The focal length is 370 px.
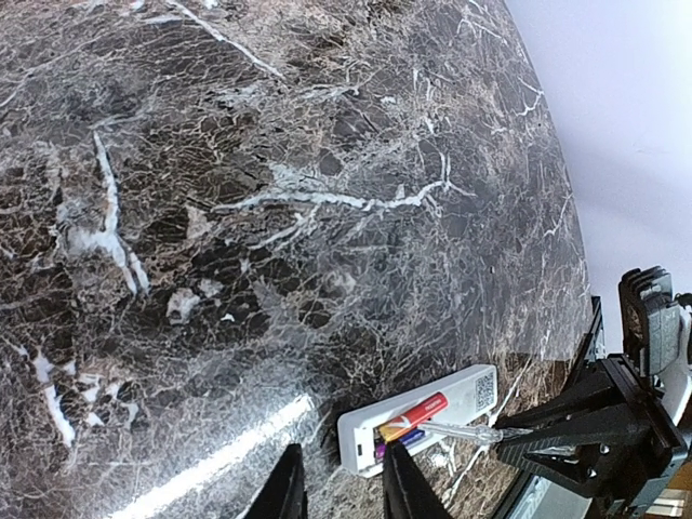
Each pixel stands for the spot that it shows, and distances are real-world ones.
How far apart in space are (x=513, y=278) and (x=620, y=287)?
0.598 ft

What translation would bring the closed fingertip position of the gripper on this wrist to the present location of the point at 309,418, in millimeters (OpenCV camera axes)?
(-17, 29, 91)

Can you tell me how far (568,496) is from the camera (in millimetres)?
491

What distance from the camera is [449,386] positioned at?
8.85 inches

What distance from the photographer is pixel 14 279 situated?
0.343ft

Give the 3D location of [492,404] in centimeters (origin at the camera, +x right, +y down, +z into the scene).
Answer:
(12.3, 11.3, 26.0)

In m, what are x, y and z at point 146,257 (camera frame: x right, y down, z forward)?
(-0.079, -0.001, 0.141)

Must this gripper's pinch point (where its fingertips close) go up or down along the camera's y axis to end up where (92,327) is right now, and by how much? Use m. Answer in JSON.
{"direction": "up", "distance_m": 0.028}

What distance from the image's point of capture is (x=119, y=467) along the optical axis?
12.1 centimetres

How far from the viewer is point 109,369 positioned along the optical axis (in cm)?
12.6

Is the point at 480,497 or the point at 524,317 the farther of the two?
the point at 524,317

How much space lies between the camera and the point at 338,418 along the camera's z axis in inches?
7.66

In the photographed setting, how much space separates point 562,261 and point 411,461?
483mm

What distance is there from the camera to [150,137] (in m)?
0.144

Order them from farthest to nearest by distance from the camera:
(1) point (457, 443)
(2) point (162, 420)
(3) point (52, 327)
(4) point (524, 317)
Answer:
(4) point (524, 317) > (1) point (457, 443) > (2) point (162, 420) > (3) point (52, 327)

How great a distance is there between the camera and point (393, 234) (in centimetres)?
23.3

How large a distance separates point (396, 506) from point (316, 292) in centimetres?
13.0

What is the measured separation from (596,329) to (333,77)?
0.661 meters

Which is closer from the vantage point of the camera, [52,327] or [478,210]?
[52,327]

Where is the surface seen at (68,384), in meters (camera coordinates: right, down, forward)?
(-0.105, 0.049, 0.114)

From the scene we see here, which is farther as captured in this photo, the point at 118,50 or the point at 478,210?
the point at 478,210

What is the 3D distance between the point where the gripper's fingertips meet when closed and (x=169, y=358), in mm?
90

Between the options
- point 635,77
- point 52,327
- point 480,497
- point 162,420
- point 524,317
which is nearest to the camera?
point 52,327

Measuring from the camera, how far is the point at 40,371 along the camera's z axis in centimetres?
10.8

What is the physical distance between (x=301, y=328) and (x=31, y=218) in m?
0.136

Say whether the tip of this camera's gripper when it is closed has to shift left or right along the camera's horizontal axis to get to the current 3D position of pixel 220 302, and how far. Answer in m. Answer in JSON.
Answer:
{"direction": "left", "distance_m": 0.055}

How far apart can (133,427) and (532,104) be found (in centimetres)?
56.9
